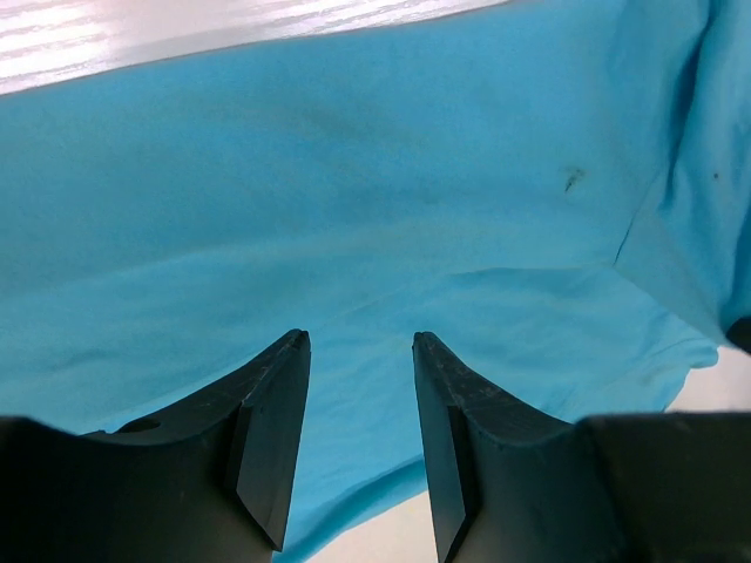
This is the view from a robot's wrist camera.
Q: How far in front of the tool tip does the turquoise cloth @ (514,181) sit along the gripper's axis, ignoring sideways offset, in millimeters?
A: 92
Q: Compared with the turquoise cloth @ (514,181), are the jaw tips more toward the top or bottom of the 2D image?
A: bottom
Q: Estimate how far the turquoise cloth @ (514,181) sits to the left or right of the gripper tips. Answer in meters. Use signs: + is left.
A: -0.07
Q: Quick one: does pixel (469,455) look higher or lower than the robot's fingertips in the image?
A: lower
